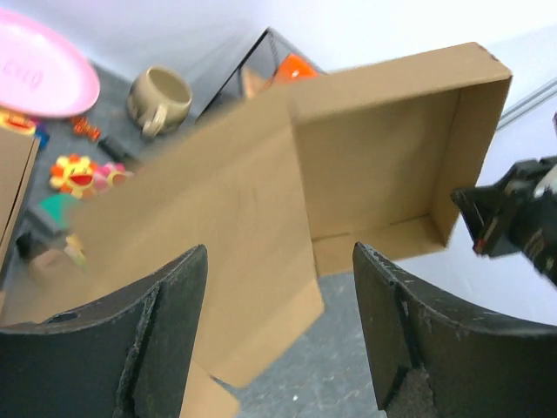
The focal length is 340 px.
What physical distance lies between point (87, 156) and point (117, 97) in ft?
0.53

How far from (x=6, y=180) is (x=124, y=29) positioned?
386mm

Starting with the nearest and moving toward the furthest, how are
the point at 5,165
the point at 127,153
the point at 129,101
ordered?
the point at 5,165, the point at 127,153, the point at 129,101

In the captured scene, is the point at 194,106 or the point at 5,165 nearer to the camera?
the point at 5,165

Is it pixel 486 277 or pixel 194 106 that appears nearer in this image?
pixel 194 106

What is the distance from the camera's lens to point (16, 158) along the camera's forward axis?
0.37 meters

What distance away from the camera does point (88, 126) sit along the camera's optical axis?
520mm

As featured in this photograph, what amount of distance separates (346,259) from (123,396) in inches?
16.41

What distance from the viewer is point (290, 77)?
566mm

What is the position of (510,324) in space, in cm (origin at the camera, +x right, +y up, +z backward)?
(4.5, -2.3, -6.7)

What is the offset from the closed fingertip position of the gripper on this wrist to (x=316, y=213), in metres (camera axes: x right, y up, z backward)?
(0.045, 0.014, -0.304)

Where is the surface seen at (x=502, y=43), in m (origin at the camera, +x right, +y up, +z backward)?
(0.482, 0.367, -0.741)

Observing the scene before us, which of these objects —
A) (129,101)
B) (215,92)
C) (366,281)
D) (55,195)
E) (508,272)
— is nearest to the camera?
(366,281)

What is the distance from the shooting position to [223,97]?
671 mm

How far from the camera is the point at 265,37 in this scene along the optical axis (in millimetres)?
607

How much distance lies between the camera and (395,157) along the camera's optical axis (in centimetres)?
40.6

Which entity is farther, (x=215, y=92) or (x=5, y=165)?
(x=215, y=92)

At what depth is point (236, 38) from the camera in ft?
2.12

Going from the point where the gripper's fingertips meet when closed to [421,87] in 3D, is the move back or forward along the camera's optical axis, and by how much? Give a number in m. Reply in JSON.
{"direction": "forward", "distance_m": 0.119}

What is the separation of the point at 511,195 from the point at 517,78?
2.393 feet

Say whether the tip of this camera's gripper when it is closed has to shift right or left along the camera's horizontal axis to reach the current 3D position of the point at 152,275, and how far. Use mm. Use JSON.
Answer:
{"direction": "left", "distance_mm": 39}

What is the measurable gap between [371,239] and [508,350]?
44.4cm

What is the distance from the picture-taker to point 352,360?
665 millimetres

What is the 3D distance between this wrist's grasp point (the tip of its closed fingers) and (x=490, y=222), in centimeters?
25.7

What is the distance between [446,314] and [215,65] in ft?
2.32

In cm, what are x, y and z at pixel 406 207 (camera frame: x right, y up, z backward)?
(17.1, 0.4, -47.0)

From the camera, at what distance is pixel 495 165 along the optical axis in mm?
899
